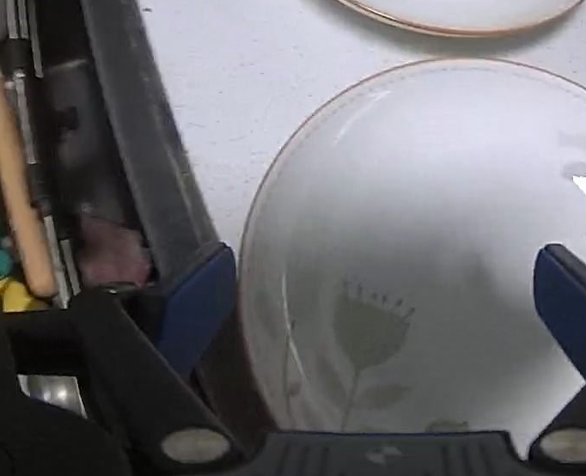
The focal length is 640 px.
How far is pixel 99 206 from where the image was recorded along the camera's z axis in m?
0.272

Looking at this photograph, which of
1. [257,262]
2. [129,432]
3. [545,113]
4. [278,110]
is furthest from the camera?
[278,110]

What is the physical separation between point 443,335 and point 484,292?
0.024 metres

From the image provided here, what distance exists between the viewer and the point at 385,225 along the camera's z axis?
0.243 m

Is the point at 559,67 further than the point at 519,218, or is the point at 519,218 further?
the point at 559,67

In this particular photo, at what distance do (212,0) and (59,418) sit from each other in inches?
9.78

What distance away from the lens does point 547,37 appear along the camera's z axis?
29.1 centimetres

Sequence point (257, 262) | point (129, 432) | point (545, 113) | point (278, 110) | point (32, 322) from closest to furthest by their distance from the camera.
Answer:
point (129, 432), point (32, 322), point (257, 262), point (545, 113), point (278, 110)

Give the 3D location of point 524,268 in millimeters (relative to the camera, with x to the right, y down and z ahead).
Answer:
(91, 14, 247)

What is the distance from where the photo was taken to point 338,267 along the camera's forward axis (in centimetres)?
23.4

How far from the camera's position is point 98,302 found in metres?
0.101

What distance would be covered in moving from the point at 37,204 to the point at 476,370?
191 millimetres

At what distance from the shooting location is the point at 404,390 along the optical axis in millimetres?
226

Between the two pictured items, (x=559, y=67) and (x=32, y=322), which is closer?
(x=32, y=322)

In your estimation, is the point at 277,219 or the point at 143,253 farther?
the point at 143,253

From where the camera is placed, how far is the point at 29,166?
26.5cm

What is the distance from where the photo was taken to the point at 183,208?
249 mm

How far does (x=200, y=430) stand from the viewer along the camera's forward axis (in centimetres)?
7.1

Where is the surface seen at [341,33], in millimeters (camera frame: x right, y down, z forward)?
(21, -92, 281)

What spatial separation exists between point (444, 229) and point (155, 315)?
0.161 metres

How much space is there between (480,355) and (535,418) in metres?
0.033

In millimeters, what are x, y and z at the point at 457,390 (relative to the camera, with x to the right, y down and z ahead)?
(58, 57, 228)

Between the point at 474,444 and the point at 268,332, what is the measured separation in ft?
0.485
